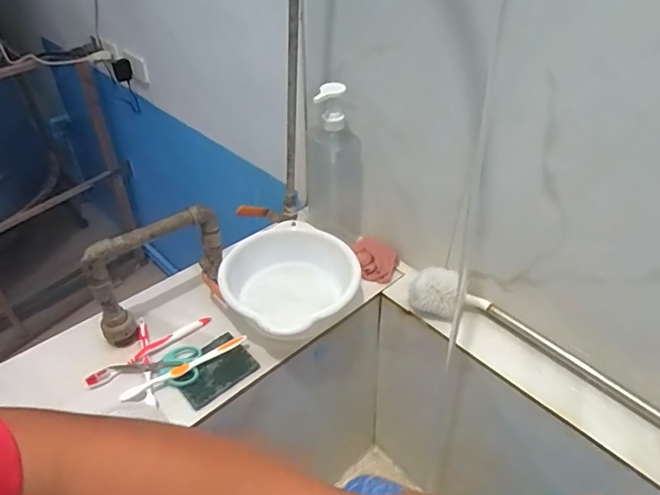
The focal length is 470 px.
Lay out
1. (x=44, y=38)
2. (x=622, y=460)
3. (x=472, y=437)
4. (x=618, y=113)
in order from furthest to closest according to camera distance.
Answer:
(x=44, y=38)
(x=472, y=437)
(x=622, y=460)
(x=618, y=113)

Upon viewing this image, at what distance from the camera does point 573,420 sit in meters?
0.59

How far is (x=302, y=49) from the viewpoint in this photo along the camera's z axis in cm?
75.4

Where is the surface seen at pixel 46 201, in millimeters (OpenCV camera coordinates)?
(-985, -158, 1600)

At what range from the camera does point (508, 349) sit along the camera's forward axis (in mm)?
675

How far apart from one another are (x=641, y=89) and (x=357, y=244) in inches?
18.42

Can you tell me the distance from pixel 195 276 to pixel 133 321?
146 mm

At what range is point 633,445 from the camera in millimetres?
560

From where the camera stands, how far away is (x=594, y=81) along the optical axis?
491mm

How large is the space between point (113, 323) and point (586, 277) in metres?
0.62

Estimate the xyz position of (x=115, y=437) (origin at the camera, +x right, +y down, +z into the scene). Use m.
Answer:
(-0.136, 0.120, 0.290)

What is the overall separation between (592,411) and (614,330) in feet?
0.35

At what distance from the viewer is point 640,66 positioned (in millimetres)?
467

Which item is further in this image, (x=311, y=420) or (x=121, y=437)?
(x=311, y=420)

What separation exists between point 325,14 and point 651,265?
0.56 m

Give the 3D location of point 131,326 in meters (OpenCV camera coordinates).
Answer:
(-0.287, 0.115, 0.665)

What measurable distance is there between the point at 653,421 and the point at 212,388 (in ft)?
1.80

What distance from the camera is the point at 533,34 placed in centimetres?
48.4

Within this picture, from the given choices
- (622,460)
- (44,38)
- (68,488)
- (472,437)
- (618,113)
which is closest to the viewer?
(68,488)

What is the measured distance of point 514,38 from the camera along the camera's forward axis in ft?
1.63

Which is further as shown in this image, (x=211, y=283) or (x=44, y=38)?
(x=44, y=38)

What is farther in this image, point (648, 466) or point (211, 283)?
point (211, 283)

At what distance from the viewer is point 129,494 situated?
0.28m
